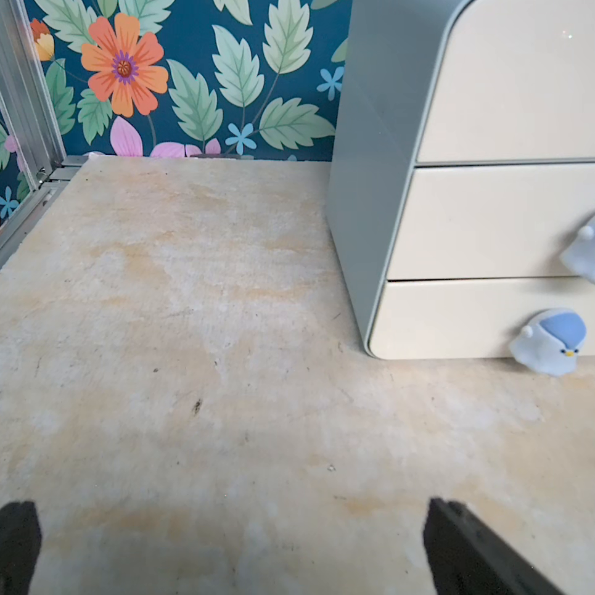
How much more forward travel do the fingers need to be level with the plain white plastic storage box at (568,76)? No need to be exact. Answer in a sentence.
Counting only the direction the gripper points, the plain white plastic storage box is ahead of the jaw tips by 3 inches.
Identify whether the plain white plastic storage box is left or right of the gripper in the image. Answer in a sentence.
The side of the gripper that the plain white plastic storage box is on is the right.
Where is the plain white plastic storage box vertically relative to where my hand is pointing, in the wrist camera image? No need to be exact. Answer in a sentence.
Relative to where the jaws point in the wrist view, the plain white plastic storage box is 3 inches up.
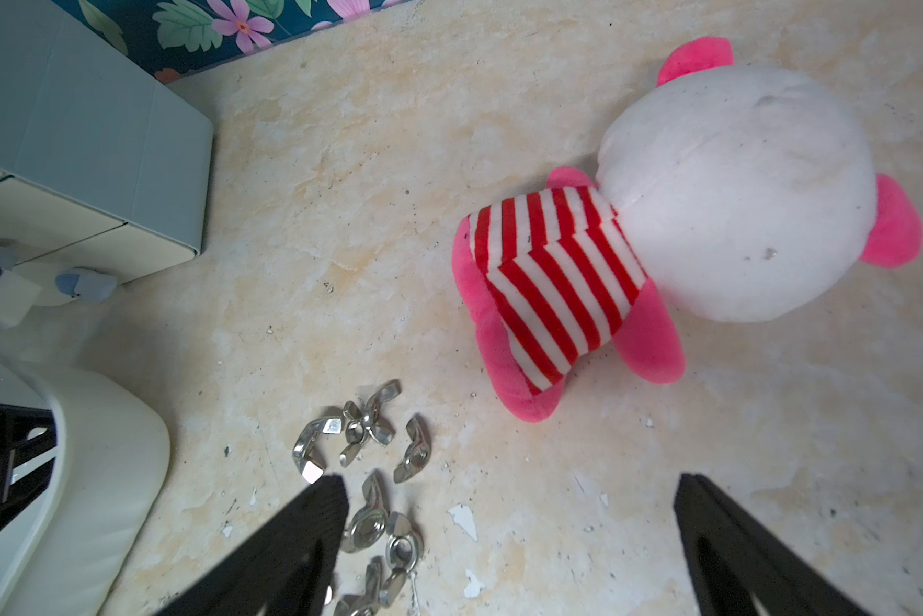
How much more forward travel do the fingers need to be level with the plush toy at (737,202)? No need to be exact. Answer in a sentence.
Counting only the direction the gripper points, the plush toy is ahead of the jaw tips by 3 inches.
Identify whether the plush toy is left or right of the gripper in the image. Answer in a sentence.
The side of the gripper that the plush toy is on is the right.
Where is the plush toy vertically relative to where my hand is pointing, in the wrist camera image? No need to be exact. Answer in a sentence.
Relative to where the jaws point in the wrist view, the plush toy is 2 inches up.
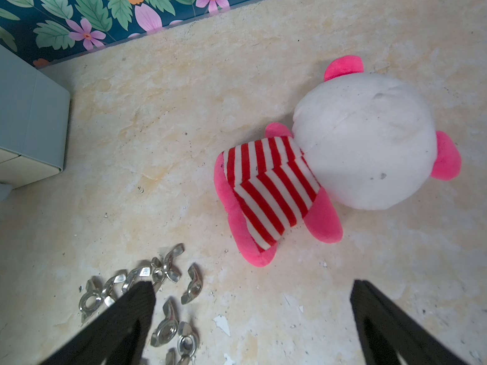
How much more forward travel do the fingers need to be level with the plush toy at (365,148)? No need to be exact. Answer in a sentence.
Counting only the direction the gripper points, the plush toy is ahead of the jaw tips by 3 inches.
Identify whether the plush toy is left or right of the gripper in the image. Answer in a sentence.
The side of the gripper that the plush toy is on is the right.
